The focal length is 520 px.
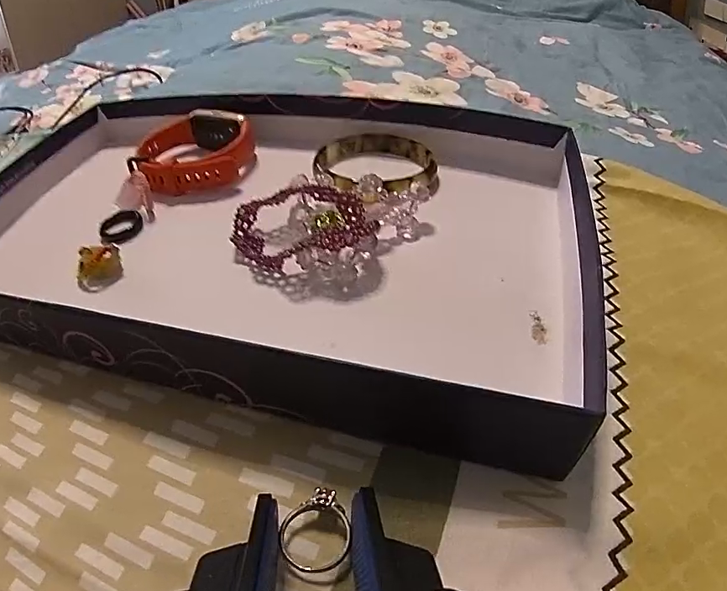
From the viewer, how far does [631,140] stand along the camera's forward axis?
1.738ft

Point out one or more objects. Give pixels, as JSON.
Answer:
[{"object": "silver ring", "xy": [315, 541]}]

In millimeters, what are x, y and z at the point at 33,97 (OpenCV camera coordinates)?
(-606, -409, 792)

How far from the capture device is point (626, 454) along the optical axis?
0.138m

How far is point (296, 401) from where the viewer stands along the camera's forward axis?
14.0cm

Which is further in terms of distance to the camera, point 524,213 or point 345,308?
point 524,213

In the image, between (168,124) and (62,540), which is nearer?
(62,540)

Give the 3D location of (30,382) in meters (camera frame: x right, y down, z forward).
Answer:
(-0.123, 0.028, 0.161)

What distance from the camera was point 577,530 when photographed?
11.9 cm

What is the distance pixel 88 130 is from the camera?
30.1 cm

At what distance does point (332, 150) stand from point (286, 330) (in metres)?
0.128

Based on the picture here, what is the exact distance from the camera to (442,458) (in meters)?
0.137

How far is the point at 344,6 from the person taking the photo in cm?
83.2

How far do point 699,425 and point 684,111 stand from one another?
30.42 inches

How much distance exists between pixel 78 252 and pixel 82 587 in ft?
0.535

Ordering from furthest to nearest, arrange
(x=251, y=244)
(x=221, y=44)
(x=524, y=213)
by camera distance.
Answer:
1. (x=221, y=44)
2. (x=524, y=213)
3. (x=251, y=244)

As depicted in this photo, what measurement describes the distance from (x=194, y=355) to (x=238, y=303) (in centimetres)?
5.0

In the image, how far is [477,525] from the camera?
0.122 m
